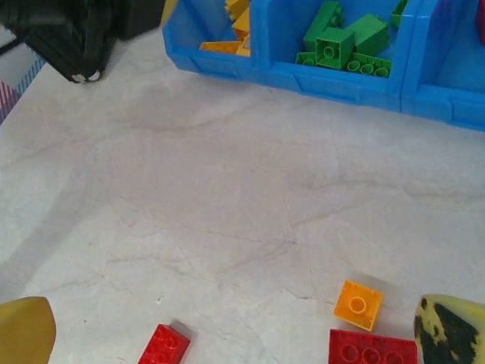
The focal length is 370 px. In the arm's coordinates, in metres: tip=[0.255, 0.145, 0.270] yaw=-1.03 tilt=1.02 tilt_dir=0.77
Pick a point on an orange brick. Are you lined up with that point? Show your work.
Orange brick: pixel (358, 303)
Spot straight below the gripper: (342, 362)
Error right in the picture ≈ 0.020 m
Error up in the picture ≈ 0.043 m
Picture right, in the arm's axes = (cos(yaw), sin(yaw)) = (cos(-1.03), sin(-1.03)) = (0.515, -0.857)
Picture up, in the arm's axes = (-sin(yaw), cos(yaw)) = (0.857, 0.515)
Move = error right × picture right + error up × picture up = 0.020 × (0.515, -0.857) + 0.043 × (0.857, 0.515) = (0.047, 0.005) m
Goal = tip + move = (0.255, 0.145) + (0.047, 0.005) = (0.302, 0.150) m
Distance to move = √(0.047² + 0.005²) = 0.047 m
Lined up (within 0.02 m)? 0.047 ≥ 0.02, so no
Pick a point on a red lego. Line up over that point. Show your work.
Red lego: pixel (387, 359)
Spot straight below the gripper: (342, 362)
Error right in the picture ≈ 0.033 m
Error up in the picture ≈ 0.001 m
Picture right, in the arm's axes = (cos(yaw), sin(yaw)) = (cos(-1.03), sin(-1.03)) = (0.515, -0.857)
Picture up, in the arm's axes = (-sin(yaw), cos(yaw)) = (0.857, 0.515)
Move = error right × picture right + error up × picture up = 0.033 × (0.515, -0.857) + 0.001 × (0.857, 0.515) = (0.018, -0.028) m
Goal = tip + move = (0.255, 0.145) + (0.018, -0.028) = (0.273, 0.117) m
Distance to move = √(0.018² + (-0.028)²) = 0.033 m
Lined up already (within 0.02 m)? 0.033 ≥ 0.02, so no
